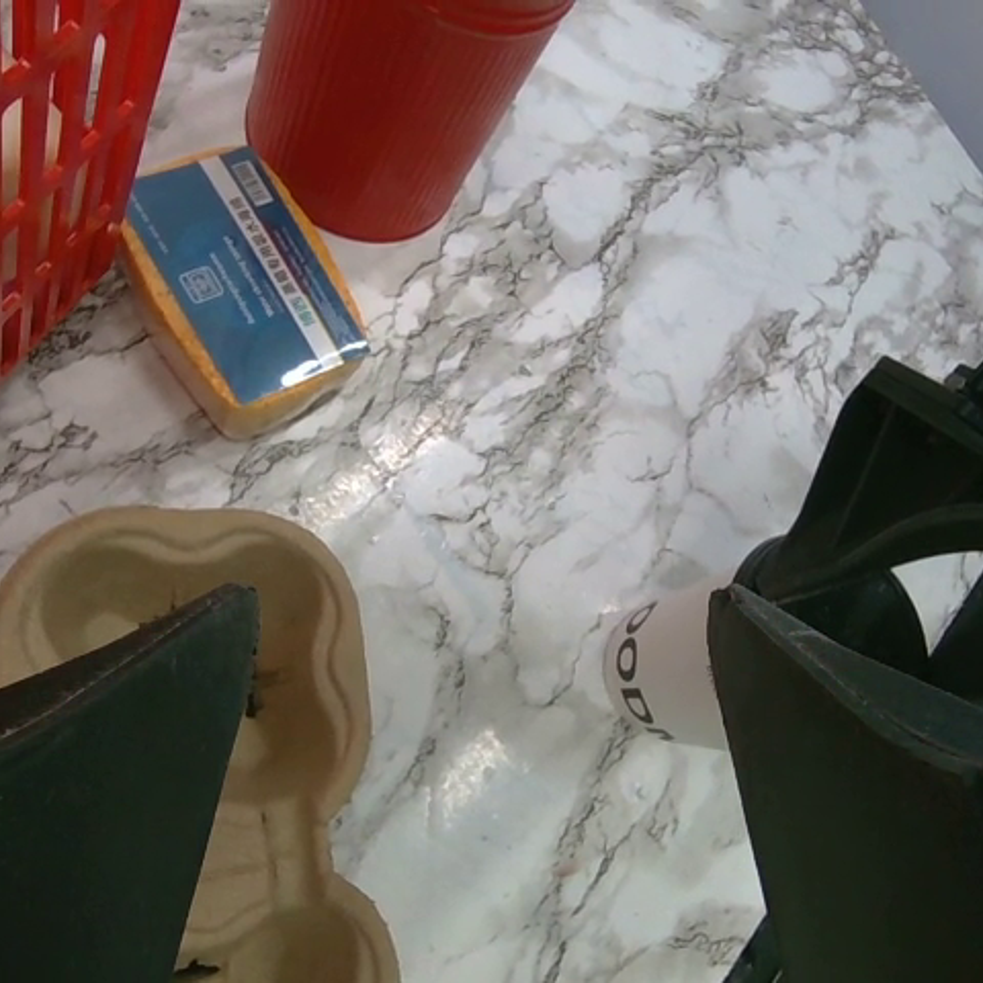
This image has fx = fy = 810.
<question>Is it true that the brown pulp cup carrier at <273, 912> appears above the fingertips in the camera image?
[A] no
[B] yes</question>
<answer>[A]</answer>
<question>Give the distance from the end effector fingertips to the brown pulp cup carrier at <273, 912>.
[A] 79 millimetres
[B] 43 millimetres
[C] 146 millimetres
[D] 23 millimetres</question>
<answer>[C]</answer>
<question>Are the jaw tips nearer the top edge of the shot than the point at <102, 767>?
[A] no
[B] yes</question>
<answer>[B]</answer>
